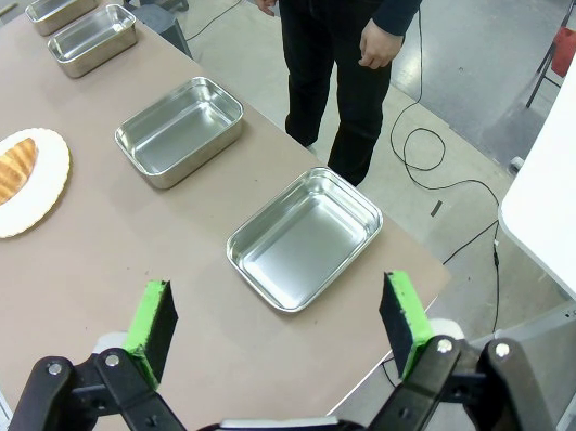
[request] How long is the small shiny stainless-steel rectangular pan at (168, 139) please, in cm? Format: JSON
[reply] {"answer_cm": 19.1}
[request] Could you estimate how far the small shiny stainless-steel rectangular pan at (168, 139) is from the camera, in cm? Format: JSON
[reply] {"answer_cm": 63.6}
